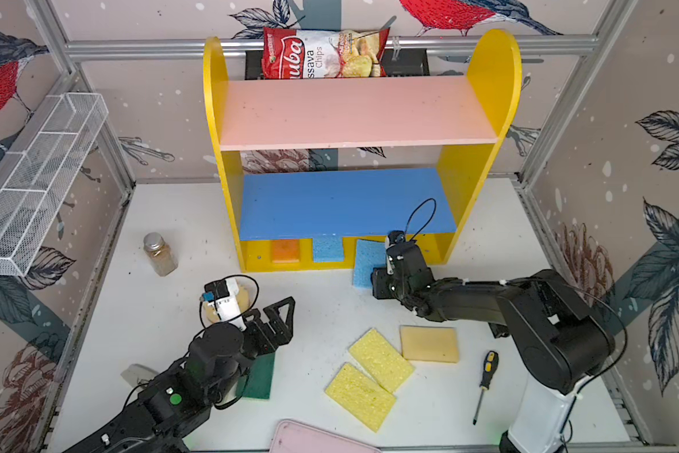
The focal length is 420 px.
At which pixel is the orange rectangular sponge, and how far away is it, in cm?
(284, 252), 104.5 cm
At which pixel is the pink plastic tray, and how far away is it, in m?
(298, 452), 0.752 m
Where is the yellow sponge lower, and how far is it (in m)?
(365, 399), 0.827 m
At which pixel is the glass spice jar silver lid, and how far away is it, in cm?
(163, 258), 98.3 cm
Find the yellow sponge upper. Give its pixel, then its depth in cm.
(375, 352), 88.8 cm
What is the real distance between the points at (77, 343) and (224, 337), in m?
0.588
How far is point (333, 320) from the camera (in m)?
0.952
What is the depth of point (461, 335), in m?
0.923
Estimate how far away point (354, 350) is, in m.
0.892
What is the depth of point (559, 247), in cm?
112.4
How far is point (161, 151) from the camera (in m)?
1.203
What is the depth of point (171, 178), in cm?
126.6
